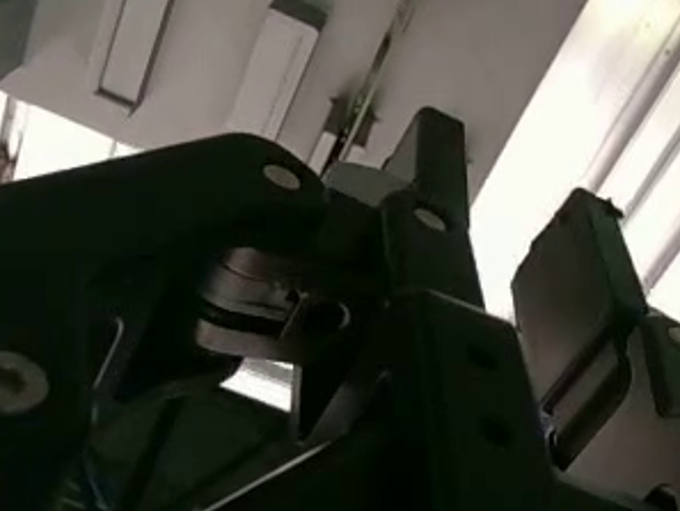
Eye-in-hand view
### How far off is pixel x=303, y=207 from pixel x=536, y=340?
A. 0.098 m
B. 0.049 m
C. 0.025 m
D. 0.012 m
B

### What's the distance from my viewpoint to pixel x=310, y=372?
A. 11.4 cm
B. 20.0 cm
A

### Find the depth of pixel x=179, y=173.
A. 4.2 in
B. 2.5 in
A

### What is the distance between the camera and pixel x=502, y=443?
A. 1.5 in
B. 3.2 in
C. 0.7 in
B

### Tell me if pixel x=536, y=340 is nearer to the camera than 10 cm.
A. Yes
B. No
B

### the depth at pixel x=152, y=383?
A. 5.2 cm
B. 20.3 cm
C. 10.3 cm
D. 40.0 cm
C

